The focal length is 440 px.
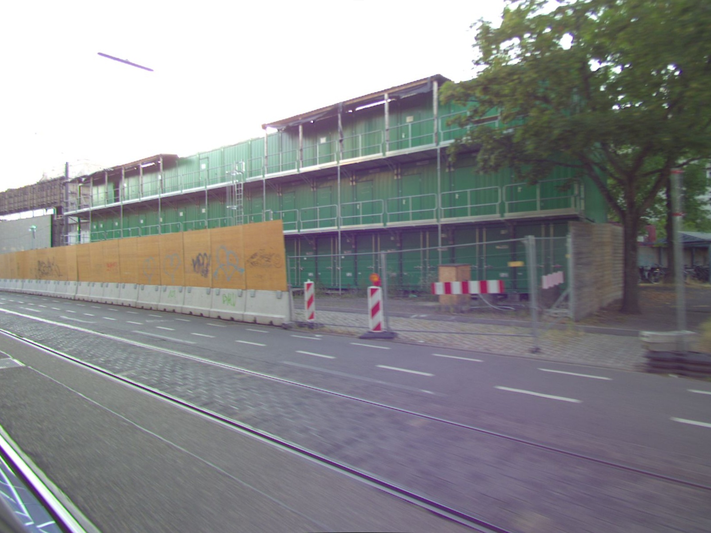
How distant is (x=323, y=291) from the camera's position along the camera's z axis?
21675 mm

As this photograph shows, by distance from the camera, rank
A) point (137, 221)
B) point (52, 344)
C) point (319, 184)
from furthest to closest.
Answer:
point (137, 221), point (319, 184), point (52, 344)

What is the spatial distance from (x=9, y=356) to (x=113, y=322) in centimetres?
654

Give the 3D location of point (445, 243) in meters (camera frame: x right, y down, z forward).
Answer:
(3.66, -0.90, 17.97)

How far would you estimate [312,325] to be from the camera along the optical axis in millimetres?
12040

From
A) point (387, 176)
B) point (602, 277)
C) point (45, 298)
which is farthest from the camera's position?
point (45, 298)

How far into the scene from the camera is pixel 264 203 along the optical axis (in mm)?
22734

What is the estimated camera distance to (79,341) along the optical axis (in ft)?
30.5

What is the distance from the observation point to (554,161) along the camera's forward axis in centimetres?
1282

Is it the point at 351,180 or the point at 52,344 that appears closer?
the point at 52,344

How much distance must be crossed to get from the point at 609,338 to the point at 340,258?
545 inches

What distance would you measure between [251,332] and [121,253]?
12.7m

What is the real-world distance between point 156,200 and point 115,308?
1251cm

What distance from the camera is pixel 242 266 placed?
45.9 ft

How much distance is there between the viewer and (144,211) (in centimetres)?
3198

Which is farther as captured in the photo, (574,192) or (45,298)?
(45,298)

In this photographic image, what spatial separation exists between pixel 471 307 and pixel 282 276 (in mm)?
5838

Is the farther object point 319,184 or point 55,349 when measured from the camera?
point 319,184

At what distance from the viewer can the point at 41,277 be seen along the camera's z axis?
2996 centimetres

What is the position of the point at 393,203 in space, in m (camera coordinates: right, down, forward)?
(1.64, -2.67, 19.37)

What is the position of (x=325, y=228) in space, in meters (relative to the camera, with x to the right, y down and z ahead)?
(-1.36, -1.66, 20.22)

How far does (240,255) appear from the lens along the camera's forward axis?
46.1ft

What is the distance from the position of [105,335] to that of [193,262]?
6.21m
